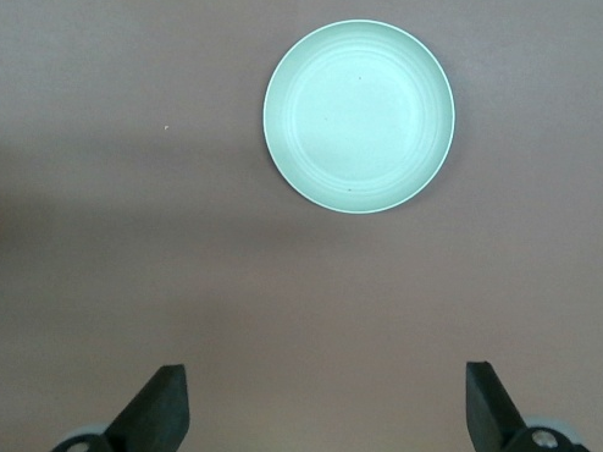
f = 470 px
* **move to the plate @ (359, 113) in tool frame:** right 1.6 centimetres, up 11.7 centimetres, forward 43.4 centimetres
